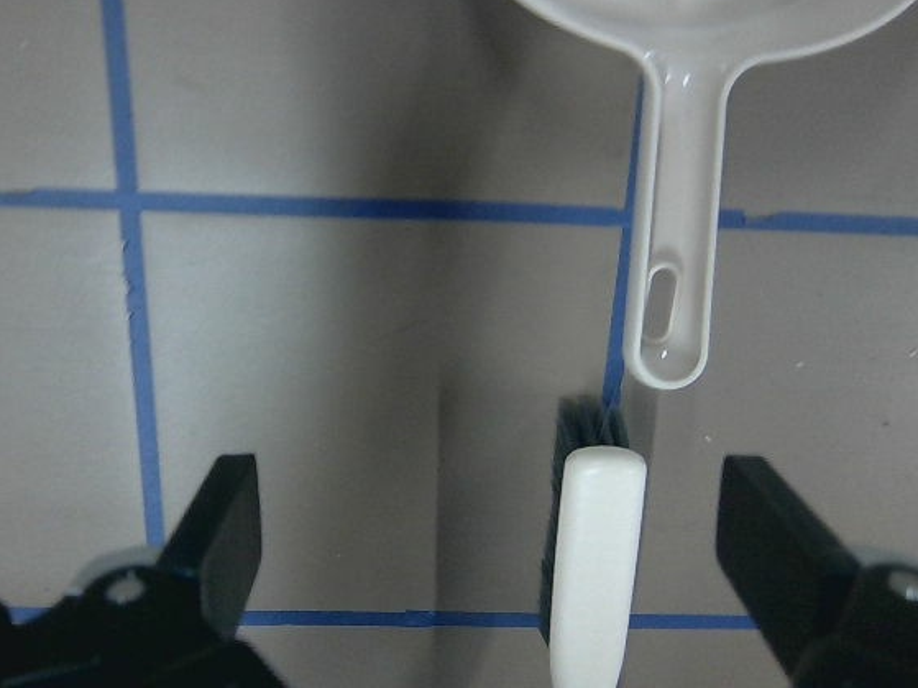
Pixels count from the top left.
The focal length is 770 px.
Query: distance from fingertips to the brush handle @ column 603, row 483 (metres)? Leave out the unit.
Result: 0.205
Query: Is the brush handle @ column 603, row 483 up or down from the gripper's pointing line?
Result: down
